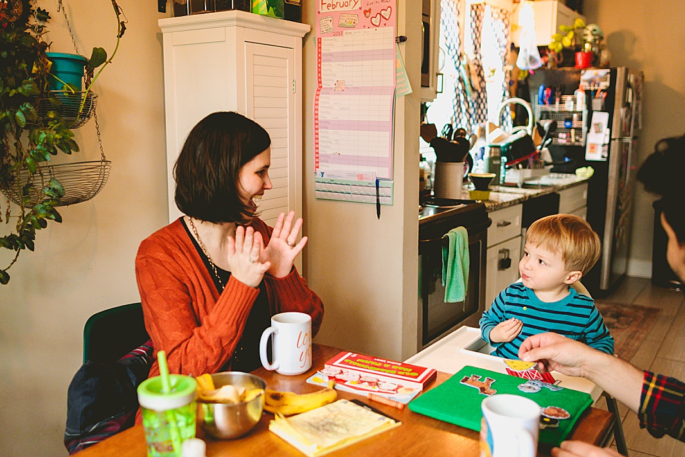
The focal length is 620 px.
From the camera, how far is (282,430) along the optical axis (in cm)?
110

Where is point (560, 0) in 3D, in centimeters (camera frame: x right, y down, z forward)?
(178, -186, 523)

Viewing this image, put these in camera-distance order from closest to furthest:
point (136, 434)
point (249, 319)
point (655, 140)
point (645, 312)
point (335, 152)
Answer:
point (136, 434) < point (249, 319) < point (335, 152) < point (645, 312) < point (655, 140)

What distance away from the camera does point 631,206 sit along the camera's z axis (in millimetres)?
5980

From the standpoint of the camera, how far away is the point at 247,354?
1.63 metres

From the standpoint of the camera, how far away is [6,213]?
6.28ft

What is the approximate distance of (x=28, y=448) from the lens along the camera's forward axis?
81.4 inches

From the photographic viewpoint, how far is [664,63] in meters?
5.74

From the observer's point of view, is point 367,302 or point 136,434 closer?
point 136,434

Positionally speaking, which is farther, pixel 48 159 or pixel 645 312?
pixel 645 312

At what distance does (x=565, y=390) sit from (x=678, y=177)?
0.55 metres

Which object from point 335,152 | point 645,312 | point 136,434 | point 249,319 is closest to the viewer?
point 136,434

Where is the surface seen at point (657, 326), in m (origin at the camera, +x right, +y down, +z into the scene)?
(2.22, 0.69, 4.47)

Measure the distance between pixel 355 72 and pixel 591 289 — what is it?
11.7 feet

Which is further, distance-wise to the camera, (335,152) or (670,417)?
(335,152)

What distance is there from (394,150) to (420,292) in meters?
0.72

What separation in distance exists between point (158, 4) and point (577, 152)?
3819mm

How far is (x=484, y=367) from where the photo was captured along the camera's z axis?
1.45 metres

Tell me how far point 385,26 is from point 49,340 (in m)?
1.70

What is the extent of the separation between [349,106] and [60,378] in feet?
4.97

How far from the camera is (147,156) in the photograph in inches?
95.8

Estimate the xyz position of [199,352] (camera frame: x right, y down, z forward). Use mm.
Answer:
(-317, 275, 1367)

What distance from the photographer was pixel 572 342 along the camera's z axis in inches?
52.3
